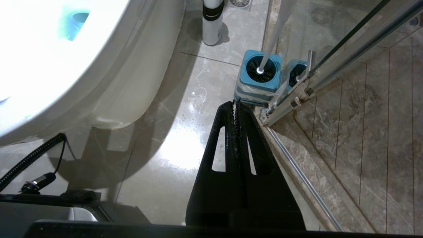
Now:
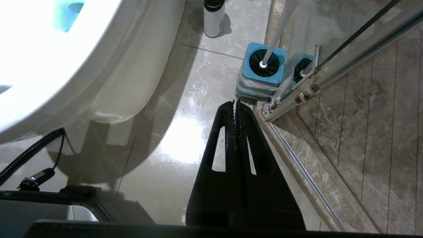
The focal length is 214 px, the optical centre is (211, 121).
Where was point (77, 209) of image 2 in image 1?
[78, 211]
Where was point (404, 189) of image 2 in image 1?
[401, 193]
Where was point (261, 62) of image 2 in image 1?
[258, 69]
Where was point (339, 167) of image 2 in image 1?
[337, 171]
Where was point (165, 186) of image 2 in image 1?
[164, 191]
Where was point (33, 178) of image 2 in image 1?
[35, 181]
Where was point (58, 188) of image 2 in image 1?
[59, 193]
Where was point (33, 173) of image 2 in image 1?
[34, 177]
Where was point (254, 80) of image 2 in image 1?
[252, 85]
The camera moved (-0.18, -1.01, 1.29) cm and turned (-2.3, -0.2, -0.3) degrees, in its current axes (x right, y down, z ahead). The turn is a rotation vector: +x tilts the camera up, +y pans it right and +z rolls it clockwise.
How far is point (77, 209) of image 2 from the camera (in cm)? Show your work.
Same point in image 1: (78, 211)
Lens distortion: small
Without the rotation = (78, 211) rotated by (2.3, 0.2, 0.3) degrees = (81, 200)
Disparity in y = 200 − 209 = -9 px, too small to triangulate
Estimated depth ≈ 37.5 cm
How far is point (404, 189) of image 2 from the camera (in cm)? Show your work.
Same point in image 1: (401, 193)
Lens distortion: small
Without the rotation = (401, 193) rotated by (2.3, 0.2, 0.3) degrees = (400, 185)
Disparity in x = 400 − 404 = -4 px, too small to triangulate
Estimated depth ≈ 63.7 cm
